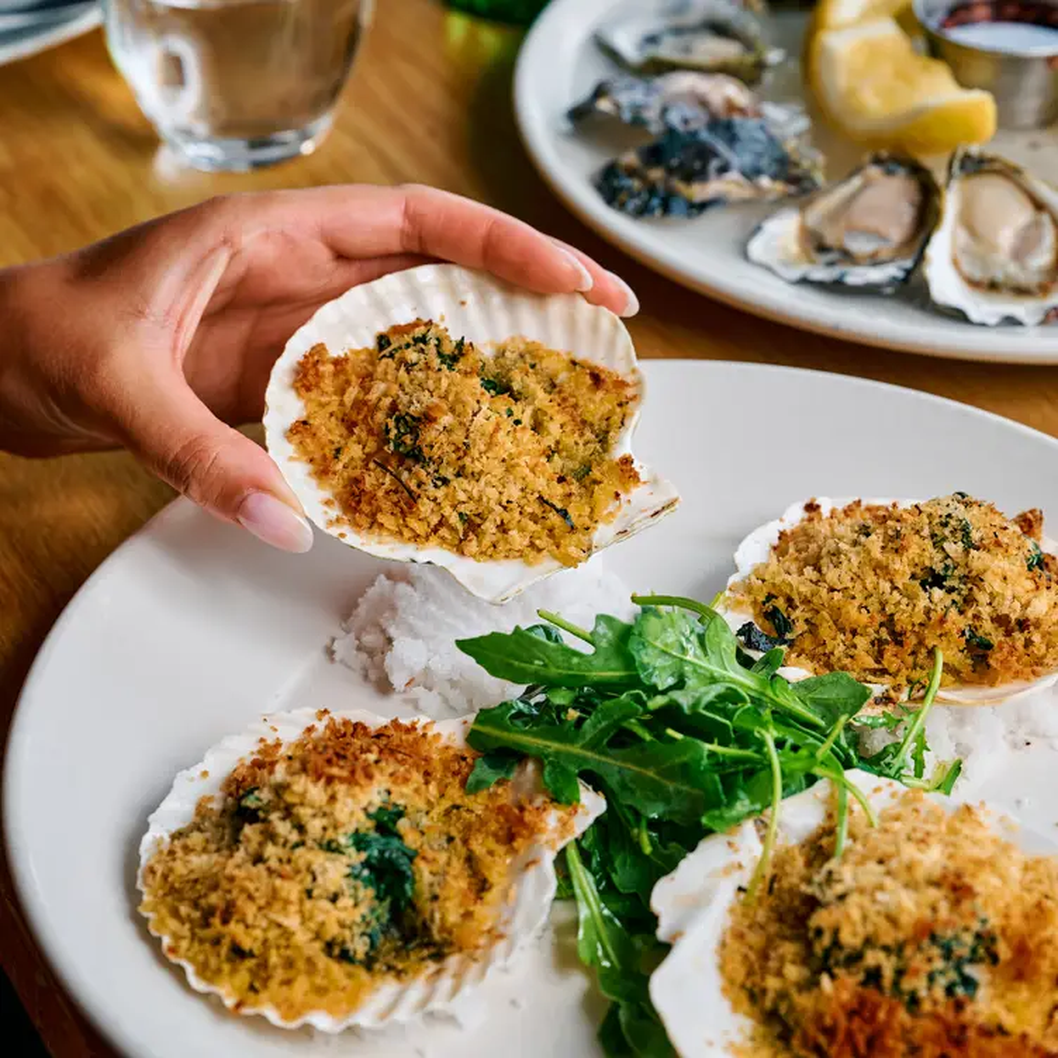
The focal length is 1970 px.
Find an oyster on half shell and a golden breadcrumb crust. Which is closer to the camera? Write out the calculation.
Oyster on half shell: pixel (683, 104), depth ≈ 71.8 cm
Golden breadcrumb crust: pixel (339, 865), depth ≈ 46.0 cm
Depths: 46.0 < 71.8
Closer to the camera: golden breadcrumb crust
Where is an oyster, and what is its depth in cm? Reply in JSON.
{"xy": [708, 169], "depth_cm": 68.0}
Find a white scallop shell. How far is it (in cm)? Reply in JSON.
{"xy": [390, 992], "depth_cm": 45.6}
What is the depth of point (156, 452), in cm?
51.4
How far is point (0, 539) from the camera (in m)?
0.583
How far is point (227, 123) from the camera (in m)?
0.708
